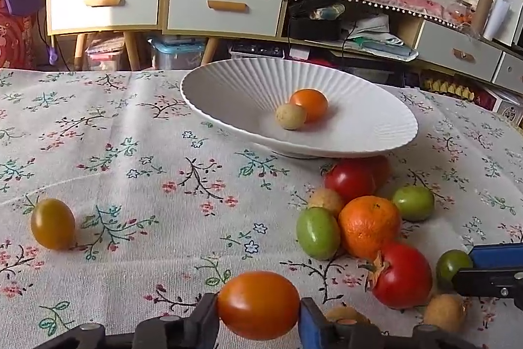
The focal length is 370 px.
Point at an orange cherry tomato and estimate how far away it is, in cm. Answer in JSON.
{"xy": [258, 304], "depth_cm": 13.9}
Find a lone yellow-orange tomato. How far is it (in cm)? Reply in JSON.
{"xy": [53, 223], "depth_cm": 18.8}
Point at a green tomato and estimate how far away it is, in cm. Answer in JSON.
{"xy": [453, 267], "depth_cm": 20.5}
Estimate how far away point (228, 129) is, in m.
0.235
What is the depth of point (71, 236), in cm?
19.7
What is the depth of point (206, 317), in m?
0.118
